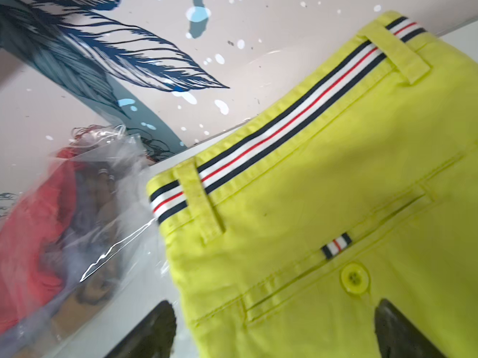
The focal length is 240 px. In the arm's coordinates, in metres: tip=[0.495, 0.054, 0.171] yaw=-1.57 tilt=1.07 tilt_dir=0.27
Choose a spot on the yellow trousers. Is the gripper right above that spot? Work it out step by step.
Yellow trousers: at (410, 186)
Going straight down, the gripper lands at: (311, 317)
Error right in the image ~ 0.065 m
Error up in the image ~ 0.063 m
Image right, in the arm's axes = (cos(yaw), sin(yaw)) = (cos(-1.57), sin(-1.57)) = (0.001, -1.000)
Image up, in the arm's axes = (-sin(yaw), cos(yaw)) = (1.000, 0.001)
Move = error right * image right + error up * image up = 0.065 * (0.001, -1.000) + 0.063 * (1.000, 0.001) = (0.063, -0.065) m
New position = tip + move = (0.495, 0.054) + (0.063, -0.065) = (0.558, -0.011) m
Distance to move = sqrt(0.063**2 + (-0.065)**2) = 0.091 m
Lined up (within 0.02 m)? 0.091 >= 0.02, so no
